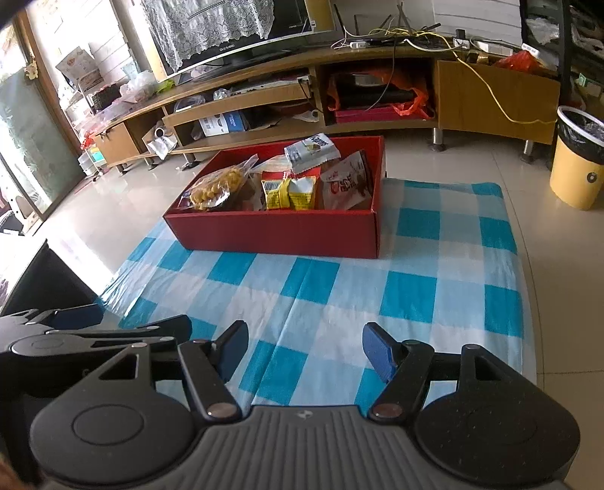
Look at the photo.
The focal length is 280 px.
Prompt: Which is the more distant of point (232, 185) and point (540, 314)?
Response: Point (540, 314)

Prompt: Let me know the depth of point (492, 137). (in inches)
Response: Roughly 35.0 in

Prompt: Quick one: depth of point (444, 132) in inches?
Response: Roughly 37.7 in

Prompt: From this vantage point, how far off is point (238, 153) in inches?
Response: Roughly 17.8 in

Prompt: Point (399, 110) — depth in inches?
Response: Roughly 30.8 in

Prompt: Is point (130, 147) out past 100 in from the camera? (Y/N)
Response: N

Prompt: Can you estimate how far point (232, 185) is from point (130, 147) in inches?
Response: Roughly 55.9 in

